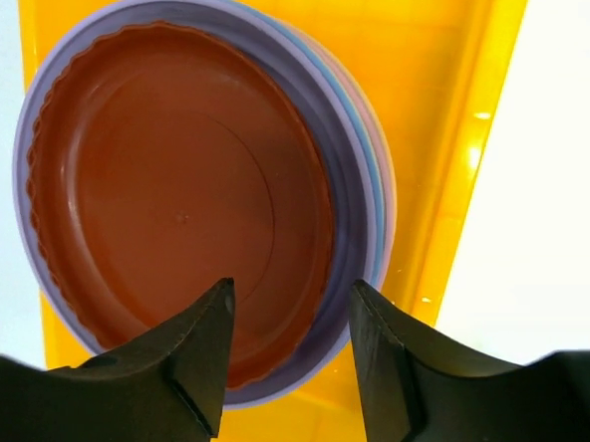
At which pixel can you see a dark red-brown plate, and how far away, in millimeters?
(172, 175), 198 millimeters

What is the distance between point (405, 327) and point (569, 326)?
178 mm

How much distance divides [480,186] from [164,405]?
199 millimetres

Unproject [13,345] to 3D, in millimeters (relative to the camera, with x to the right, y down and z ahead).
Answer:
(-279, 124, 383)

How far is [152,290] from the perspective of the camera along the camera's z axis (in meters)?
0.223

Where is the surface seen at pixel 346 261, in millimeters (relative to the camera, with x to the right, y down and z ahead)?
(21, 17, 163)

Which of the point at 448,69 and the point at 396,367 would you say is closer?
the point at 396,367

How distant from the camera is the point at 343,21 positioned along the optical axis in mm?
215

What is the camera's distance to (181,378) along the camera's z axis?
76 mm

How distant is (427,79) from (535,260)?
0.116 metres

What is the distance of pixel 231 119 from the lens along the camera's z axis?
0.178 metres

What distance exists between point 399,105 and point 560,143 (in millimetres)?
83

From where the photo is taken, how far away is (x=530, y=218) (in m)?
0.209

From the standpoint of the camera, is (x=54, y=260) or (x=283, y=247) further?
(x=54, y=260)

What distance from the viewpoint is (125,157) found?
0.206 meters

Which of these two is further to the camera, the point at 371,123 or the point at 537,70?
the point at 537,70

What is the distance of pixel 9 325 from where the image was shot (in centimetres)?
37.8

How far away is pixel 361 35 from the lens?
21.4cm
